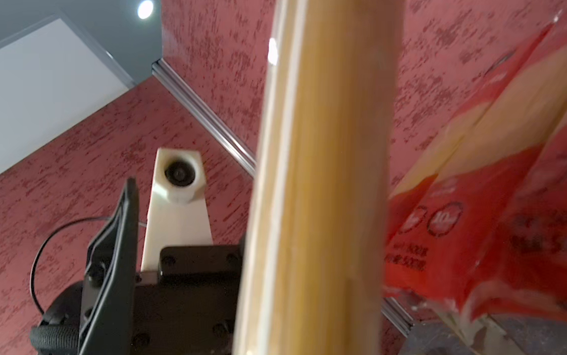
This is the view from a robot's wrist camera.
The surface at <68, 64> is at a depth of 89.4 centimetres.
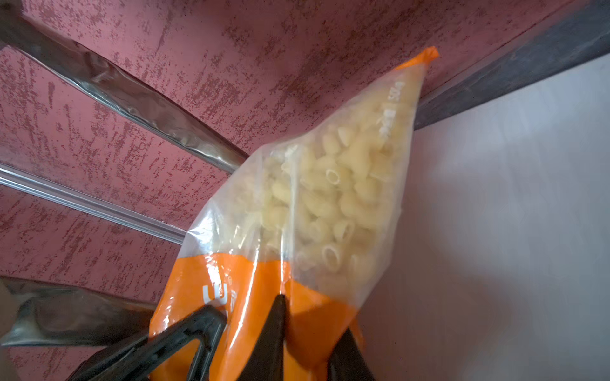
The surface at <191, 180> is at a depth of 49.8 centimetres.
